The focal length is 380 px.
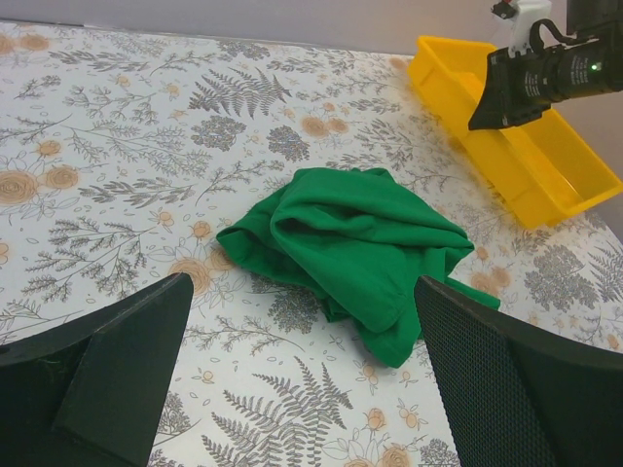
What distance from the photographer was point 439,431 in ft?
1.21

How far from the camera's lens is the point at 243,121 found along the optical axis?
49.4 cm

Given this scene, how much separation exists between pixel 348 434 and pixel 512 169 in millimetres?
451

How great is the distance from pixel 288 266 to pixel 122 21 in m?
0.42

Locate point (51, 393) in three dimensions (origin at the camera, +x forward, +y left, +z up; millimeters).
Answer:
(69, 46, -29)

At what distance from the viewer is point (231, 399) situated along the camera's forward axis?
321mm

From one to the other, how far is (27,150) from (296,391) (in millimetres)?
350

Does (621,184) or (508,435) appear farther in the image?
(621,184)

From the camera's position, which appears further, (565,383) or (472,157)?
(472,157)

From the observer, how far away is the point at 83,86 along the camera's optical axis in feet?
1.43

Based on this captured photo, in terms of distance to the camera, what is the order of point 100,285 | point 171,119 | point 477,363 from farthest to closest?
point 171,119, point 100,285, point 477,363

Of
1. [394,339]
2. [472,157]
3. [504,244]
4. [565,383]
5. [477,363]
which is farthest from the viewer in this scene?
[472,157]

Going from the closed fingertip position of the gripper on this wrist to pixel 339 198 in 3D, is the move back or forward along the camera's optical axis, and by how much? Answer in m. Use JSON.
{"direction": "forward", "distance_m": 0.206}

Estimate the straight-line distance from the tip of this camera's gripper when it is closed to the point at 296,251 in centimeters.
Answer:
17.6

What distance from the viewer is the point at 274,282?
1.280 feet

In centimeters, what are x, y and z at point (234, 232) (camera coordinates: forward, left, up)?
(38.0, 6.9, 0.5)

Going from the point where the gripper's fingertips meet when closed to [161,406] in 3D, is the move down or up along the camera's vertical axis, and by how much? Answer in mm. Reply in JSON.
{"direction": "down", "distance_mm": 37}

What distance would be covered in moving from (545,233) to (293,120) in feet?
1.42

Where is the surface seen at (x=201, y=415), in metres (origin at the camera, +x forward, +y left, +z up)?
(0.307, 0.083, -0.145)

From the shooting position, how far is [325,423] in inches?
13.26

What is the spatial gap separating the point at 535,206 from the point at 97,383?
0.61 meters

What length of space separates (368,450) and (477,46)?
75.4cm

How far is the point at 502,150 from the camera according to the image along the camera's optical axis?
571mm

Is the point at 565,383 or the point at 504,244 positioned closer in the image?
the point at 565,383

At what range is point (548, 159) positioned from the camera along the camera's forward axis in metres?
0.72

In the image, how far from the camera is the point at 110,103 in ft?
1.43

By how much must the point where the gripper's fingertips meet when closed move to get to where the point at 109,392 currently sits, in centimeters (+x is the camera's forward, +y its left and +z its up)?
(-6.0, 4.5, -1.9)
